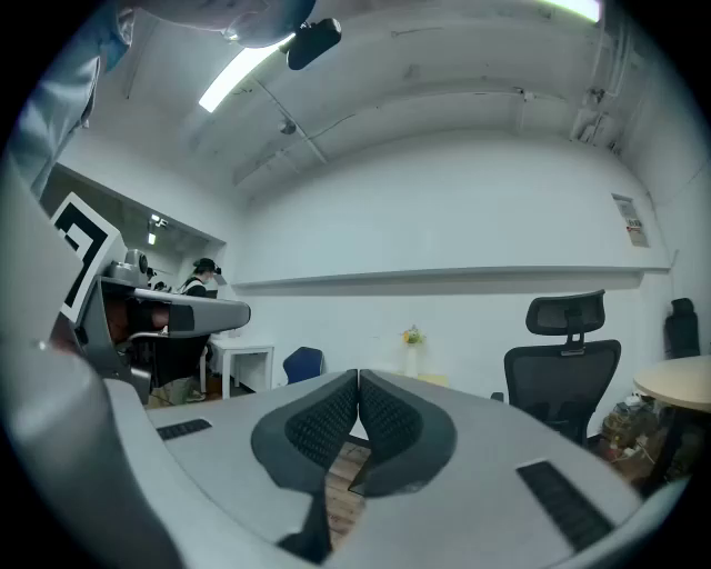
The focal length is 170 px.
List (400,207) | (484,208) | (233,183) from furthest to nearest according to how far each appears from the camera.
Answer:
(233,183) > (400,207) > (484,208)

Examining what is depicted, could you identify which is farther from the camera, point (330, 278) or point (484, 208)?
point (330, 278)

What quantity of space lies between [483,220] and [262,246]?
8.464ft

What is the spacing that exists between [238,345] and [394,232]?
1932 millimetres

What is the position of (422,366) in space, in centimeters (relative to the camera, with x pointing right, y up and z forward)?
(50.0, -62.4, 115.2)

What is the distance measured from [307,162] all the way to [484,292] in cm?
277.5

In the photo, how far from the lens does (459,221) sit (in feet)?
3.714

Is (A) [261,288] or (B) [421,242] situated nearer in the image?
(B) [421,242]

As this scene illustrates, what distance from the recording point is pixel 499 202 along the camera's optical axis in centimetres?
101.6

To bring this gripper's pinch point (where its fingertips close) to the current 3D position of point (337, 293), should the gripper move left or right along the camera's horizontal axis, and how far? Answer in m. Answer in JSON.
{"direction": "left", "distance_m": 0.190}

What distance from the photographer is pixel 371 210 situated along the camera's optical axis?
59.16 inches

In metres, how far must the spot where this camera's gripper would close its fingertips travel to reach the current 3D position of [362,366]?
1.403

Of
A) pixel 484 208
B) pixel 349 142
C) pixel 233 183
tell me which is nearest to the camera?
pixel 484 208

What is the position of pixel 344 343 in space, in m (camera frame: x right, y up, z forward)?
(-0.111, -0.543, 1.469)

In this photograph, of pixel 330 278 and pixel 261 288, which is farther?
pixel 261 288

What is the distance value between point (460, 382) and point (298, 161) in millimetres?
3250

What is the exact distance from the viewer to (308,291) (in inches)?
70.93

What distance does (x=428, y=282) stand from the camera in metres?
1.289

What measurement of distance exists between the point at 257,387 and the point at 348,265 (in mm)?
2016

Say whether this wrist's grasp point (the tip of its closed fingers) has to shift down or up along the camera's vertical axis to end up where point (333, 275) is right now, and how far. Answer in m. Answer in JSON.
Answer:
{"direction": "up", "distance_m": 0.138}

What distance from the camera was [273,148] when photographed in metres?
1.976

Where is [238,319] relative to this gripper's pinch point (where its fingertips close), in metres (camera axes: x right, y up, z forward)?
(-0.110, 0.019, 0.035)

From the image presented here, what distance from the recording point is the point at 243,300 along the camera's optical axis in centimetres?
236.8

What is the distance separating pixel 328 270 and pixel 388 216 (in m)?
0.737

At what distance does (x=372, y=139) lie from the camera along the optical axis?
5.648ft

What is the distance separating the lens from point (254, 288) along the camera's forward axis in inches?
90.33

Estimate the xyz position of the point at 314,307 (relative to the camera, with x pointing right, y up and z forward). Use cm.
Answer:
(-44.2, -24.0, 171.1)
